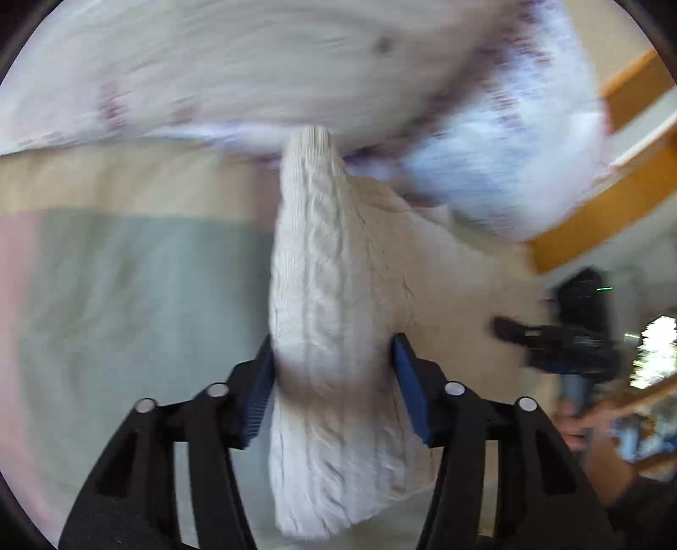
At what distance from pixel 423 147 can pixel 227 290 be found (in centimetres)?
24.7

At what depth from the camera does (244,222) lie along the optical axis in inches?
6.19

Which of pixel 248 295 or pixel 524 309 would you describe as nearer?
pixel 248 295

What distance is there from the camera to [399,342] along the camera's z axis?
0.110 m

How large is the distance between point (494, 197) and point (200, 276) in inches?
13.51

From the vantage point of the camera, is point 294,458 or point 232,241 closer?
point 294,458

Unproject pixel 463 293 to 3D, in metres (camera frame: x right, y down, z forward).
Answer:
(0.128, 0.014, 0.243)

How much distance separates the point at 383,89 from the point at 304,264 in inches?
6.01

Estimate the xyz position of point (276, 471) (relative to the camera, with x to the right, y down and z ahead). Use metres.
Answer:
(-0.030, 0.092, 0.096)

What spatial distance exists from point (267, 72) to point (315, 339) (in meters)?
0.154

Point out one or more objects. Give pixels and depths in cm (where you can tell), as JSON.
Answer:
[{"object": "wooden ledge", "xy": [601, 212]}, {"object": "cream cable-knit sweater", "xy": [330, 271]}, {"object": "bed cover", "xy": [127, 305], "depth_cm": 10.2}]

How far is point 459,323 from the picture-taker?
226mm

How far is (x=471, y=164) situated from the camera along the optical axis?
25.2cm

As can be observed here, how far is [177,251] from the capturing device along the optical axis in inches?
5.07

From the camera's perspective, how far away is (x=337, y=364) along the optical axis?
0.102 meters

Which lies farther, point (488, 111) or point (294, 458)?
point (488, 111)

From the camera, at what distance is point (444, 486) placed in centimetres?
4.1

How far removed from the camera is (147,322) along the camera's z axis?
0.107 meters
